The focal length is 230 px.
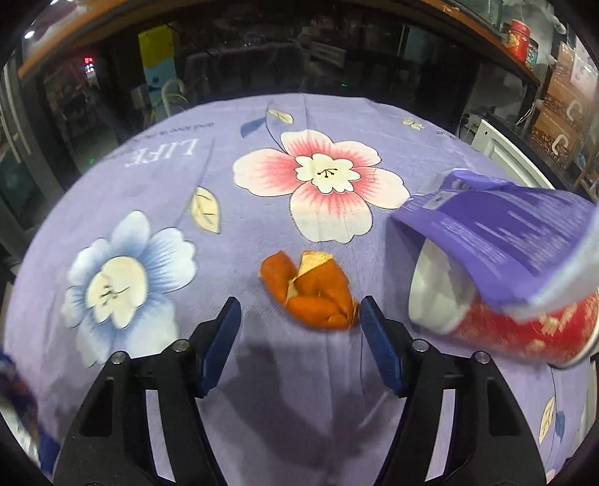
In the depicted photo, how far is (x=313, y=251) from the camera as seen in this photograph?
15.8cm

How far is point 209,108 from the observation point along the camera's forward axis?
0.318 meters

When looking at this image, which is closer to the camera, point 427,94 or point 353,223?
point 353,223

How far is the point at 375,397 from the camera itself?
0.101 meters

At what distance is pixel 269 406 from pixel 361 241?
12.6cm

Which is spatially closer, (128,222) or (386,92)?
(128,222)

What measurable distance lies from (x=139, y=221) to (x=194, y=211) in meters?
0.057

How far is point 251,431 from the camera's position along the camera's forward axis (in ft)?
0.289

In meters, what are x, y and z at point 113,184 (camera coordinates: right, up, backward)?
(-0.222, 0.069, -0.201)

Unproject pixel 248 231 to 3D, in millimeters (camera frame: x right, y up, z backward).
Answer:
(-38, 8, -167)

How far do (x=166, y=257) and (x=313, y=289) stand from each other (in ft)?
0.360

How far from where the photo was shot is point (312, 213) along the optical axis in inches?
7.08

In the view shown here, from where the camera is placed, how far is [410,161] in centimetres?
23.6

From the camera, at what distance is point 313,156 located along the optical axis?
0.229m

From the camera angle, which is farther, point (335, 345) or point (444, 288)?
point (335, 345)

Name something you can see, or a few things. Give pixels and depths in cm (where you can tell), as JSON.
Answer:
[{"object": "cup", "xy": [501, 329]}, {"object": "peel", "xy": [309, 289], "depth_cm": 12.4}]

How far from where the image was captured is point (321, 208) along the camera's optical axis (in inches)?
7.22
